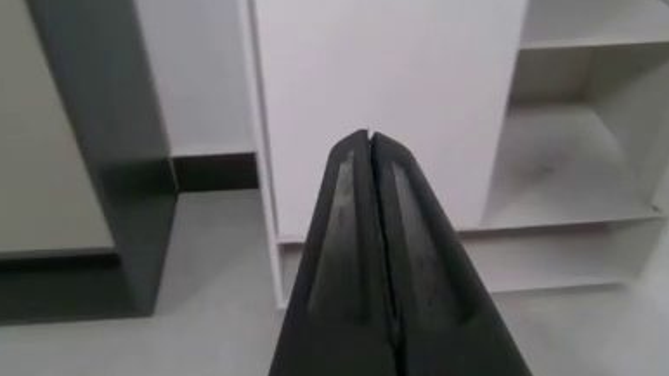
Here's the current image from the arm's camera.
1. Which one is deeper in the image, the spot at pixel <66, 26> or the spot at pixel <151, 71>?
The spot at pixel <151, 71>.
2. Let me know the depth of the spot at pixel <99, 132>. Round it. Say it as you would aloud.
Twenty-five inches.
3. Is the spot at pixel <567, 149> or is the spot at pixel <285, 141> the farther one from the camera?
The spot at pixel <567, 149>.
4. distance from the spot at pixel <567, 149> to the spot at pixel <151, 71>? Round it. Say it as you would aloud.
Twenty-five inches.
5. Does the spot at pixel <571, 115> fall at a range of less than 60 inches from the camera?
Yep.
6. Range to the spot at pixel <664, 21>? Round it. Say it as you would aloud.
Twenty-six inches.
